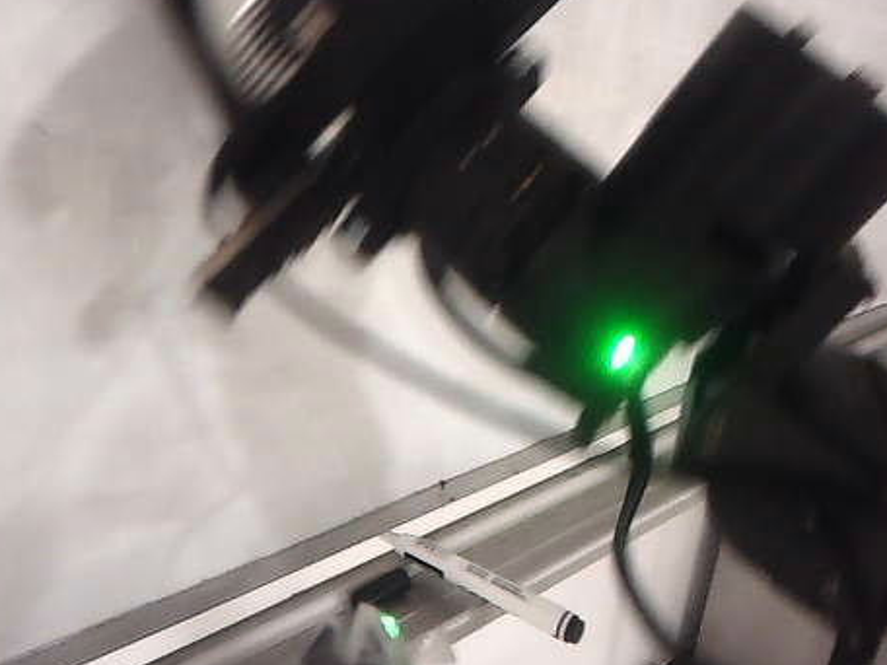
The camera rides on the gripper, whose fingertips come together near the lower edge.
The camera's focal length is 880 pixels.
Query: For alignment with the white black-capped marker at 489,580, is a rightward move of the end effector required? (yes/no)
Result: Yes.
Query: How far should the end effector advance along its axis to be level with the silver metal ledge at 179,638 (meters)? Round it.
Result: 0.23 m.
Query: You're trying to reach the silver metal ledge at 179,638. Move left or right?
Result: Left.
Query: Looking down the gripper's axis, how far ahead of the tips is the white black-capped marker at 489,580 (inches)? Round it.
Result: 11 in.
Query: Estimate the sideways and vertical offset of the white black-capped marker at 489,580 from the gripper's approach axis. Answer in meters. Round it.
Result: Right 0.04 m and down 0.28 m.
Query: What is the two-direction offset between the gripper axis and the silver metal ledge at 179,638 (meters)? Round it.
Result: Left 0.11 m and down 0.27 m.
